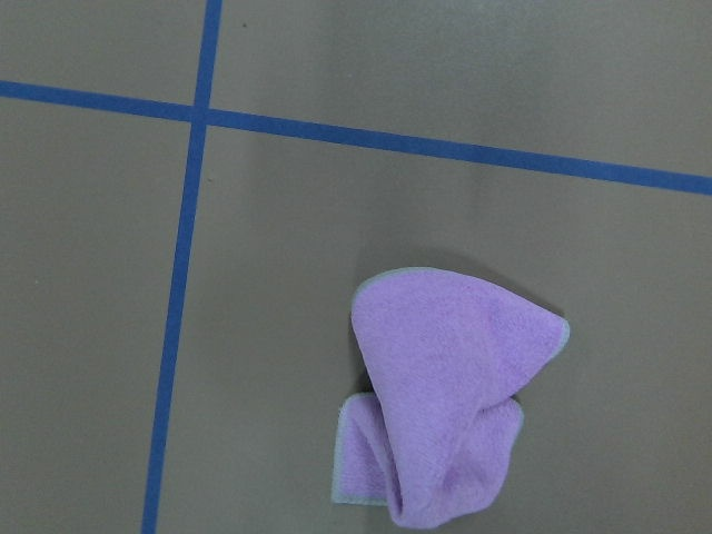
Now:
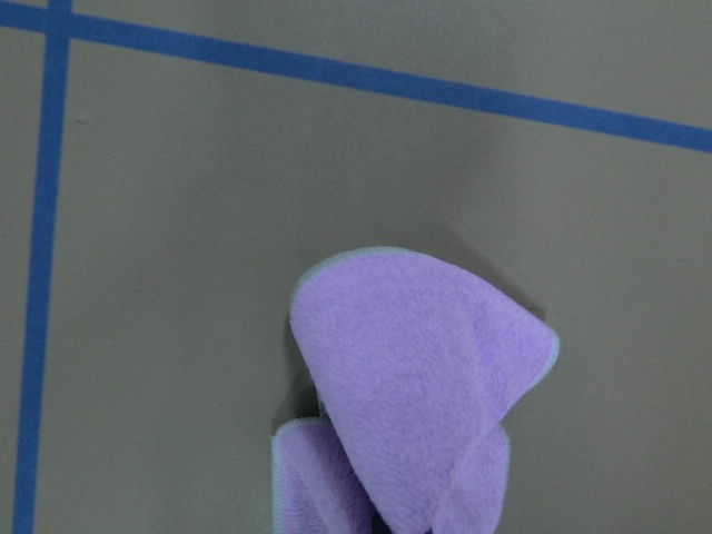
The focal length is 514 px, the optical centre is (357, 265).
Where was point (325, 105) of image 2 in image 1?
[379, 164]
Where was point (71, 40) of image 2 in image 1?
[207, 126]
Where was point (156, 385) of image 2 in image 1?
[256, 368]
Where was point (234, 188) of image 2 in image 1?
[314, 225]
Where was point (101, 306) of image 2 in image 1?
[220, 309]
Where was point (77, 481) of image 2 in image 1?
[197, 439]
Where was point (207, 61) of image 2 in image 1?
[297, 137]
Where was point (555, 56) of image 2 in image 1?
[552, 122]
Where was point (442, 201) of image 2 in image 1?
[467, 232]
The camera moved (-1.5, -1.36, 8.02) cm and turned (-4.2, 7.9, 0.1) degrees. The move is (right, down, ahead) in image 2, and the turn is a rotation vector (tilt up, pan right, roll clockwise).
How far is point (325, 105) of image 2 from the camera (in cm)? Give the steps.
Same point in image 1: (379, 164)
Lens distortion: small
Corrected for the turn = (379, 164) rotated by (4.2, -7.9, -0.1) degrees = (307, 124)
Disparity in y = 124 − 105 = 19 px
Pixels from centre = 124 − 265 = -141 px
Depth = (focal length × move down − pixels from centre × move ahead) / disparity = (514 × (-1.36) − (-141) × 8.02) / 19 = (-699.04 − (-1130.82)) / 19 = 431.78 / 19 = 22.7 cm
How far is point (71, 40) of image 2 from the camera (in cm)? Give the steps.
Same point in image 1: (207, 126)
Lens distortion: small
Corrected for the turn = (207, 126) rotated by (4.2, -7.9, -0.1) degrees = (121, 76)
Disparity in x = 121 − 71 = 50 px
Pixels from centre = 121 − 357 = -236 px
Depth = (focal length × move right − pixels from centre × move ahead) / disparity = (514 × (-1.5) − (-236) × 8.02) / 50 = (-771 − (-1892.72)) / 50 = 1121.72 / 50 = 22.4 cm
